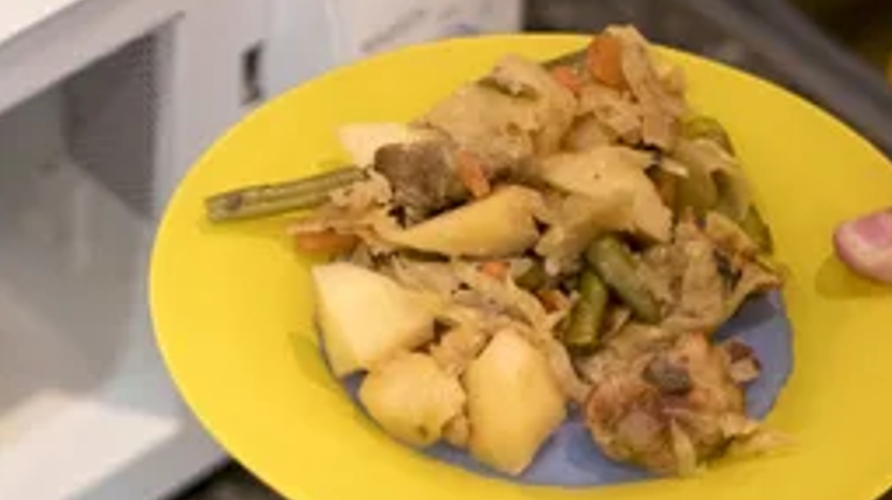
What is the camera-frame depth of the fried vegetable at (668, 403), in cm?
66.1
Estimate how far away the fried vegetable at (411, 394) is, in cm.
66.4
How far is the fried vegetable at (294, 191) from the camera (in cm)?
71.2
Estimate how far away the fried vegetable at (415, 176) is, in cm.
69.6
